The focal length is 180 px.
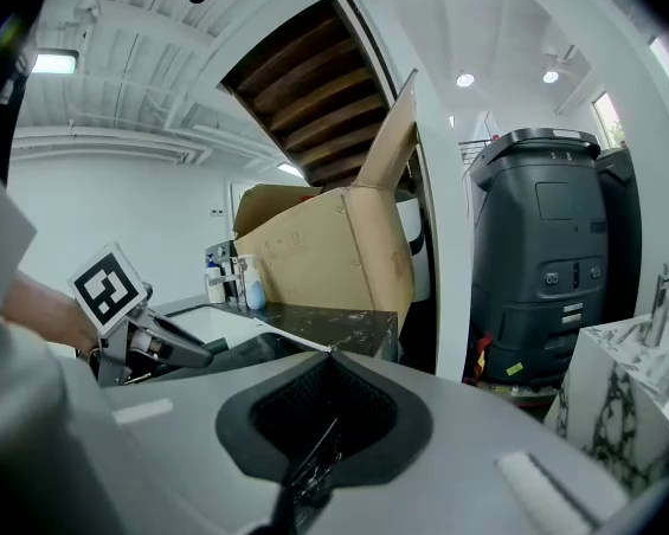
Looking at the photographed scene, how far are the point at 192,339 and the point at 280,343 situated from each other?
5.85 inches

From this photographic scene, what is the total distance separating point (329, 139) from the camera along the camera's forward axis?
1.700 metres

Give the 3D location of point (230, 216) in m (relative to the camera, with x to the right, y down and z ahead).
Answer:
(-1.628, -0.805, 2.511)

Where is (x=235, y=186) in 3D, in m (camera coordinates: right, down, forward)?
(-1.617, -1.321, 2.548)

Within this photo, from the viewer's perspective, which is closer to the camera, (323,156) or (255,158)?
(323,156)

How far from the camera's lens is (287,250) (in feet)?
1.544

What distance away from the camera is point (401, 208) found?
113.9 centimetres

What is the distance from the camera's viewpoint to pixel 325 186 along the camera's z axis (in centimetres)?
231.8

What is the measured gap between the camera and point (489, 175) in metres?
0.482

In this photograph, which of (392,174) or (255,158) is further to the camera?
(255,158)

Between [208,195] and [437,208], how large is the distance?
2.900 metres

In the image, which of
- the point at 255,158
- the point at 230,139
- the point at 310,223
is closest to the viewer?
the point at 310,223

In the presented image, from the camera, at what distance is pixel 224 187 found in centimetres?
240.0

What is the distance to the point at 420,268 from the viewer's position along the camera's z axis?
117.5cm

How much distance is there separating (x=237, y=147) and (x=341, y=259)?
8.521ft

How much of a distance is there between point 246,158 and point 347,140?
1.983m

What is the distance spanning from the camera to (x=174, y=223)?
1.830 m

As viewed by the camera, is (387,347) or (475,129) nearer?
(387,347)

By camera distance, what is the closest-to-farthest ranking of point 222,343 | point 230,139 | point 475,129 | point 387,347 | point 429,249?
point 222,343 → point 387,347 → point 429,249 → point 230,139 → point 475,129

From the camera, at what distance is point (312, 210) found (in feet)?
1.279

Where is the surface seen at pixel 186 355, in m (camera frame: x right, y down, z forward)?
(-0.171, 0.103, 0.160)

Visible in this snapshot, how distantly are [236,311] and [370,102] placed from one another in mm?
1868

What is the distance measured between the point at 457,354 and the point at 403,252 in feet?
1.316
